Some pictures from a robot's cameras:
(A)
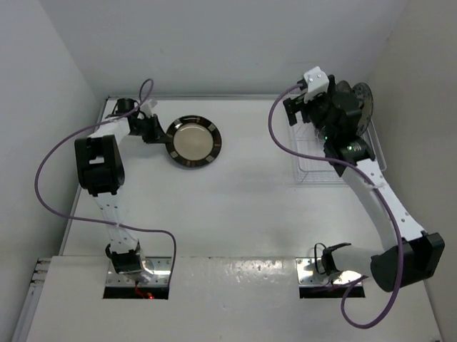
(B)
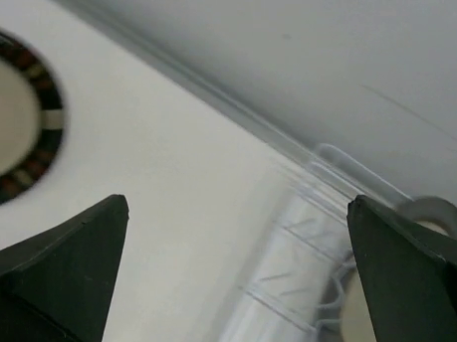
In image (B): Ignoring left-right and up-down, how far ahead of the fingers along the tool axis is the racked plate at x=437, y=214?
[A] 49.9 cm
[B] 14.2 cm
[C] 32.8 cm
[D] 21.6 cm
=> B
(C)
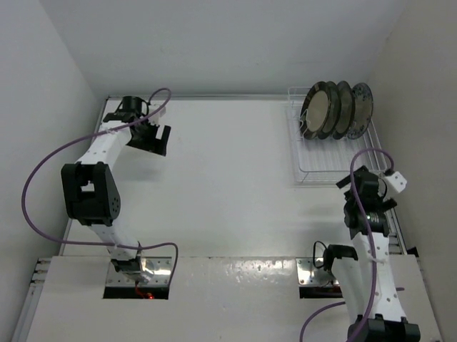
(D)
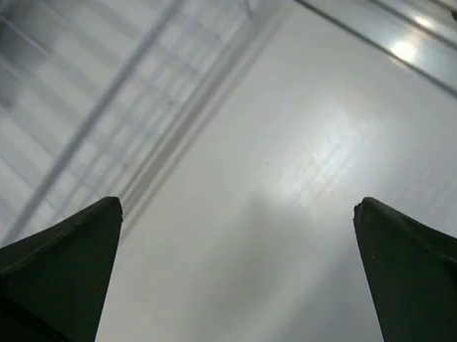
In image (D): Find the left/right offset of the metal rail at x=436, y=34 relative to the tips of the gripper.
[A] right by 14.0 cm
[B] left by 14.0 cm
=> A
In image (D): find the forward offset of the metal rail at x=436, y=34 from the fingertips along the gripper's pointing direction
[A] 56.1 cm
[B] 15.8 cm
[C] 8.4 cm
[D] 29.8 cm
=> B
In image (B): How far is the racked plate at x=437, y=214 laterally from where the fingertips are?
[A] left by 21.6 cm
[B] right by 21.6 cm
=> B
